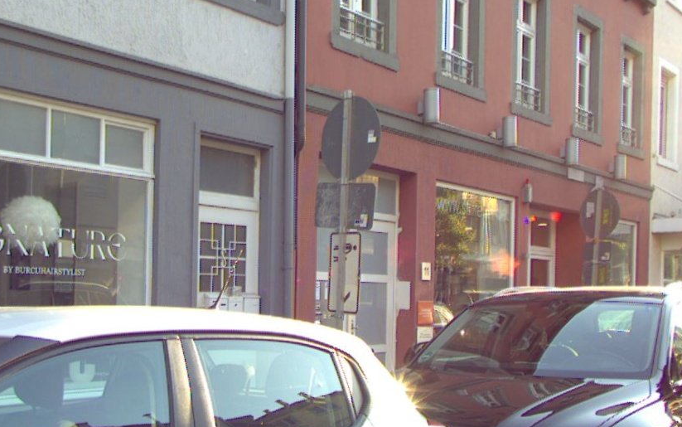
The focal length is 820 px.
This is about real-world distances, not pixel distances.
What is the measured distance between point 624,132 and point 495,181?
17.9 feet

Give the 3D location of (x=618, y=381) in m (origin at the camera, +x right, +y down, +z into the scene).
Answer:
(1.41, 0.85, 4.56)

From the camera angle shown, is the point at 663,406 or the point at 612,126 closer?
the point at 663,406

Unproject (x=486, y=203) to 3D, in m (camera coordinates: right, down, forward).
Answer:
(2.29, -0.12, 14.23)

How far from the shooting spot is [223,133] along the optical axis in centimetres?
848

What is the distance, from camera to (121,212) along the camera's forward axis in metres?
8.06

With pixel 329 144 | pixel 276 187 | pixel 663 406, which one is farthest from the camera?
pixel 276 187

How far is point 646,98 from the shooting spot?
18741 millimetres

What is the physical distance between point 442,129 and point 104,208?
509 centimetres

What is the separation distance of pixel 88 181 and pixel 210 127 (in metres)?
1.67

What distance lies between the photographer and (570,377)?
458 centimetres

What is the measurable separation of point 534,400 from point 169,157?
466 cm

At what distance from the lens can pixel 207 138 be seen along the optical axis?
8.53m

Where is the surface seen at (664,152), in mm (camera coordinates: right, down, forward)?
(6709, -1161, 19413)

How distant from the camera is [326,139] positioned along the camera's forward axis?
642 cm

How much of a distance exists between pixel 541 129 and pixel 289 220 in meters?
6.79

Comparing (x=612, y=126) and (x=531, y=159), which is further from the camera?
(x=612, y=126)

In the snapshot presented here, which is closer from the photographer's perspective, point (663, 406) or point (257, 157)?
point (663, 406)

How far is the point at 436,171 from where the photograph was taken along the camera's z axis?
38.8ft

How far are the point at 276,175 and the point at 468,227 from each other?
12247 millimetres

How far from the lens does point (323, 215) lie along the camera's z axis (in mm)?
6429

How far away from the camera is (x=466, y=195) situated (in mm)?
13602

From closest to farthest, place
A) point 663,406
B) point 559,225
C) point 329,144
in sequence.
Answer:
1. point 663,406
2. point 329,144
3. point 559,225
